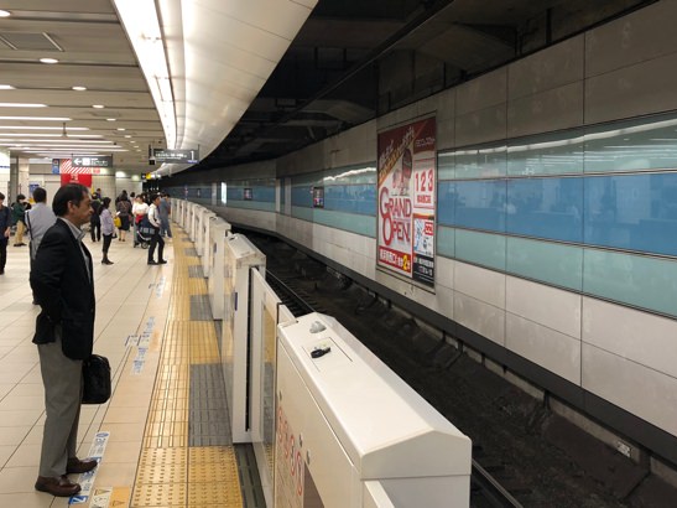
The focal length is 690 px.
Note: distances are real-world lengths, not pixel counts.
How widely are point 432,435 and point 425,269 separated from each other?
8425 mm

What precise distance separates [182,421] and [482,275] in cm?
421

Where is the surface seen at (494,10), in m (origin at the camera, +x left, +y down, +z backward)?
(-1.61, -2.52, -7.16)

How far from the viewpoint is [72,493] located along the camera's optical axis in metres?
3.74

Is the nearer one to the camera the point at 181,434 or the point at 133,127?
the point at 181,434

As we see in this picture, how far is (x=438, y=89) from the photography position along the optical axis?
953 cm

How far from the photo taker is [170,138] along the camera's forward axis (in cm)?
1857

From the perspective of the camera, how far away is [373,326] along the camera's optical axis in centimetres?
1152

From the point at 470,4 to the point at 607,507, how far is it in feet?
15.4

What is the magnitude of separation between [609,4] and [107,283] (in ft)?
31.4

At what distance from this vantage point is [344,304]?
1375 centimetres

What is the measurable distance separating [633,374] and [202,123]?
1233 cm

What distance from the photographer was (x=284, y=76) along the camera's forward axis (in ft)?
48.1

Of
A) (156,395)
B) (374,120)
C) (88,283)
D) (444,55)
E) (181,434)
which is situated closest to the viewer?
(88,283)

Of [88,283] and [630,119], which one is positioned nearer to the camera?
[88,283]

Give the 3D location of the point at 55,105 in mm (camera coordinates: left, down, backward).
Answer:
(4569, -2384, -10915)

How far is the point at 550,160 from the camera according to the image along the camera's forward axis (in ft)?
21.3

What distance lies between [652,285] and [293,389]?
12.0ft

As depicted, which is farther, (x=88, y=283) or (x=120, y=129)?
(x=120, y=129)

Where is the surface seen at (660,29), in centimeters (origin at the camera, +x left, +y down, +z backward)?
(-229, -160, -495)

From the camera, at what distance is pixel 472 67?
842 cm

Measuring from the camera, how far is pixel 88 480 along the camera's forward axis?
3.98 m

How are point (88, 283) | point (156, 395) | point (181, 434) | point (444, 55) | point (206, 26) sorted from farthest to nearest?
1. point (444, 55)
2. point (206, 26)
3. point (156, 395)
4. point (181, 434)
5. point (88, 283)
